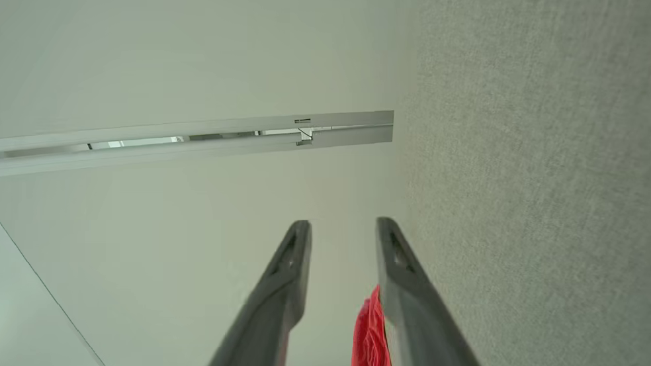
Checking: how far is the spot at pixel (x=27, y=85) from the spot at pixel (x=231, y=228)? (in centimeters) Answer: 51.1
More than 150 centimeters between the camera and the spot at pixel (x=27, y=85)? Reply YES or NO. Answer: NO
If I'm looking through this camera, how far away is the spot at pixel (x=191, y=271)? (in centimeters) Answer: 89.4
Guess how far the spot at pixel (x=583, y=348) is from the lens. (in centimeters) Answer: 13.9
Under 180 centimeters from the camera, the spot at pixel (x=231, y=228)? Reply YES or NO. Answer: YES
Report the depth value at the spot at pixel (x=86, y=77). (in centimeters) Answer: 66.2
